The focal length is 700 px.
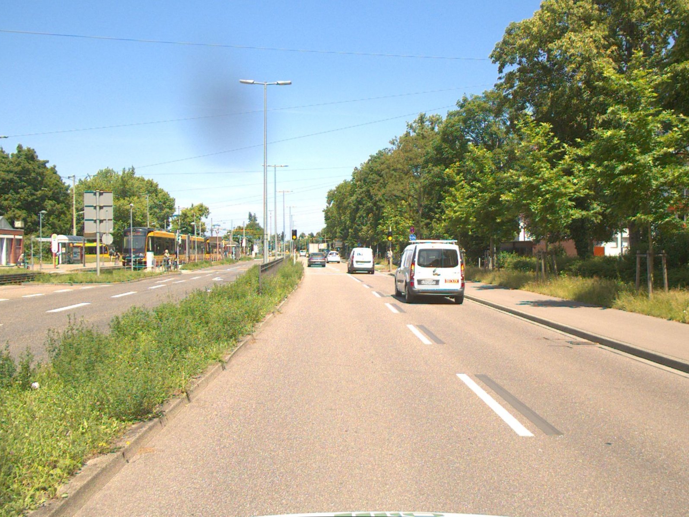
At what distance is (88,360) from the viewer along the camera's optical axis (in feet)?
23.3

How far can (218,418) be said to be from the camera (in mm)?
6466

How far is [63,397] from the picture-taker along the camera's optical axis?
20.8 ft

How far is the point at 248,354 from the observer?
33.9 ft

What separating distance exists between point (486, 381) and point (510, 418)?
201 cm

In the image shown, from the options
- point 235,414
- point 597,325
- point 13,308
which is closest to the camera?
point 235,414

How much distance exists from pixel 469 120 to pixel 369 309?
38.1 m

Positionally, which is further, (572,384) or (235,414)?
(572,384)

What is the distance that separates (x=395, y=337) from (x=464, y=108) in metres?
43.3

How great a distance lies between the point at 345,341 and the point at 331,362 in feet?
7.96

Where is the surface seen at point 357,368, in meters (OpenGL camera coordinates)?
(0.18, -1.40, -9.35)

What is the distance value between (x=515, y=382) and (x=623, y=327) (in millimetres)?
6116

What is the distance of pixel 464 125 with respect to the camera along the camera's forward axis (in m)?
53.4

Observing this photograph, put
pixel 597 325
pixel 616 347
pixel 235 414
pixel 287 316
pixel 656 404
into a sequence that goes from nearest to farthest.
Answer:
pixel 235 414 → pixel 656 404 → pixel 616 347 → pixel 597 325 → pixel 287 316

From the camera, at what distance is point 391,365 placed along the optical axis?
31.4ft

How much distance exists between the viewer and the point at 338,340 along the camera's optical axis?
12.2m

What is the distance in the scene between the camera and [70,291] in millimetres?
27515

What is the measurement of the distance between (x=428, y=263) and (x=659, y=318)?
24.1 ft

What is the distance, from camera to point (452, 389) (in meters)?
7.94

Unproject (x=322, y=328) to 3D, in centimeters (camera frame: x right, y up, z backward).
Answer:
(-44, -134, -1394)

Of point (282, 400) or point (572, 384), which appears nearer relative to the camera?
point (282, 400)

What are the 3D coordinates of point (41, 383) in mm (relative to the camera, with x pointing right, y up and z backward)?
(-3027, -1188, -6990)

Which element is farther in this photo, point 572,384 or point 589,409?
point 572,384
